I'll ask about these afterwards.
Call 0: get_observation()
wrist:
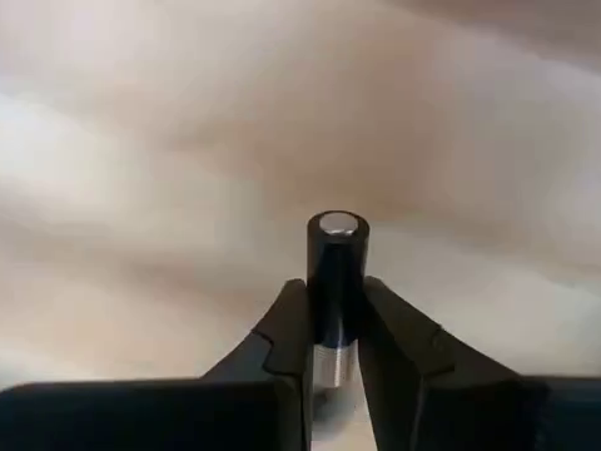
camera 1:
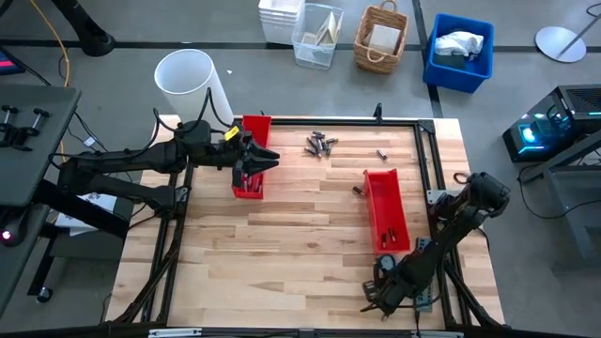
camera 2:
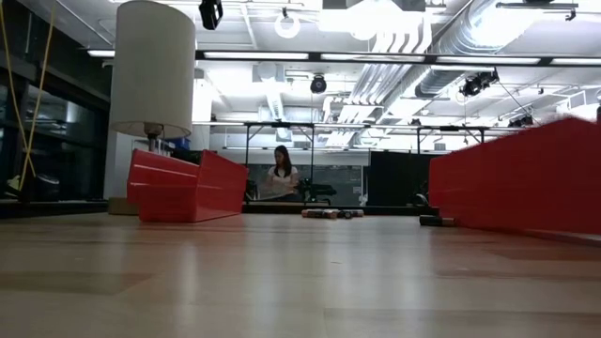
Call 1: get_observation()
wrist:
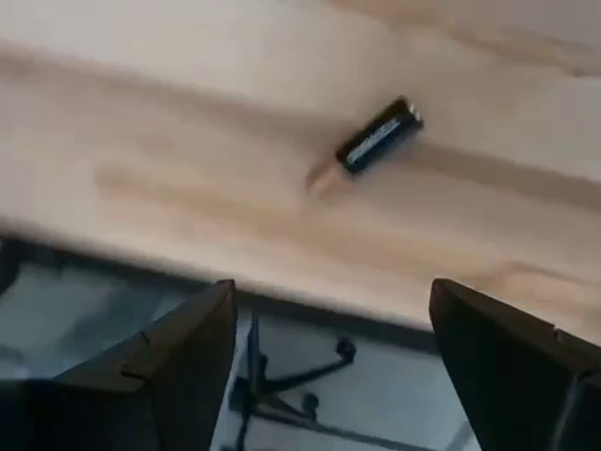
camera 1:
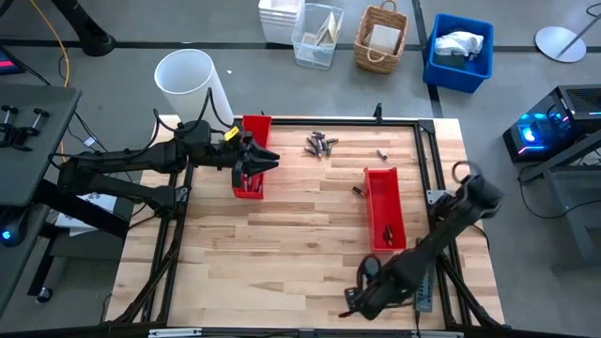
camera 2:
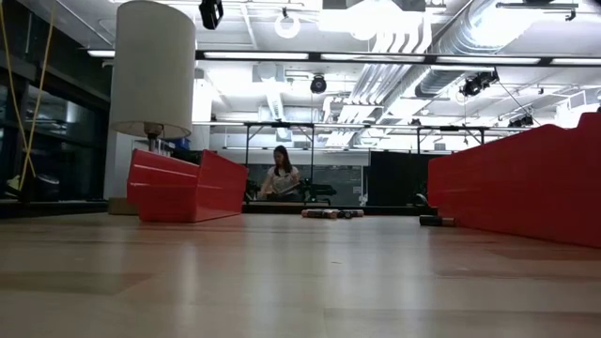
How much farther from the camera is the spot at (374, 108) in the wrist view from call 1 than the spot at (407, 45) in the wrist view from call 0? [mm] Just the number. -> 51
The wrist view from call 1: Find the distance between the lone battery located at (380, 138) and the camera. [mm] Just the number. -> 154
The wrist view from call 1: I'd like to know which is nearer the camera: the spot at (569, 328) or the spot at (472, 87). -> spot at (472, 87)
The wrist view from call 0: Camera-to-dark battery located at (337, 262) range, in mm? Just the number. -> 89
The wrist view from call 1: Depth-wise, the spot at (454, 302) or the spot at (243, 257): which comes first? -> spot at (454, 302)
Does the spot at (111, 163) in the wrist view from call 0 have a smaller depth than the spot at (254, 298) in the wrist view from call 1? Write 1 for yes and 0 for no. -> 1
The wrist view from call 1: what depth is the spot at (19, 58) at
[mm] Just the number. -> 161
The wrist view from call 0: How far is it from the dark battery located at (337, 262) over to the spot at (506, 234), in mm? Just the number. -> 61
